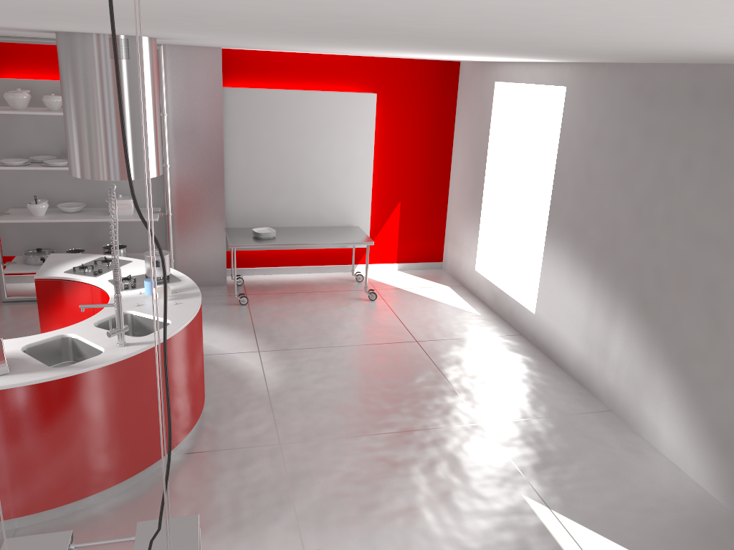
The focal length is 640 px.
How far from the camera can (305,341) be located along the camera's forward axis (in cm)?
598

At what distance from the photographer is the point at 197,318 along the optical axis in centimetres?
426

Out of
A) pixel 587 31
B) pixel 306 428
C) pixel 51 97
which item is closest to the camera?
pixel 587 31

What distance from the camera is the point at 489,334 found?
6.36 m

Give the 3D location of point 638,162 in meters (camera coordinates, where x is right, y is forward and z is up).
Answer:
(1.96, 4.60, 0.81)

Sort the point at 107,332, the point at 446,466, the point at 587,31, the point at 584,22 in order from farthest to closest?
the point at 446,466
the point at 107,332
the point at 587,31
the point at 584,22

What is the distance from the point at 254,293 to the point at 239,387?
7.15 ft

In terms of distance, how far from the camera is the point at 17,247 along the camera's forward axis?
672 centimetres

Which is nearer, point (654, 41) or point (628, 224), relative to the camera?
point (654, 41)

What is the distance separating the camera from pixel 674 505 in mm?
3912

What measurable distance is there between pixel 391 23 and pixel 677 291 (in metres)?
3.25

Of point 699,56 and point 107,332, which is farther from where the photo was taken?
point 107,332

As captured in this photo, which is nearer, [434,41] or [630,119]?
[434,41]

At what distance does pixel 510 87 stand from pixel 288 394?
13.3 ft

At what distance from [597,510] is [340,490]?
61.4 inches

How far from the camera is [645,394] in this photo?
461 cm

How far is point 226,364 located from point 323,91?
11.0 feet

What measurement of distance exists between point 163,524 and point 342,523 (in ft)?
9.04

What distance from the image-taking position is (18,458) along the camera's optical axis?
331 centimetres

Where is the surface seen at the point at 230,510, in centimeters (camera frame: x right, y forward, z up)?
(-79, 368, -137)

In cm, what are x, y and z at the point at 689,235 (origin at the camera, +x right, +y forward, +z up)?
(210, 415, 26)

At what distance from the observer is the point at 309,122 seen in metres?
7.07

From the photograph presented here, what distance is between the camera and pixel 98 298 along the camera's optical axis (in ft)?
15.3
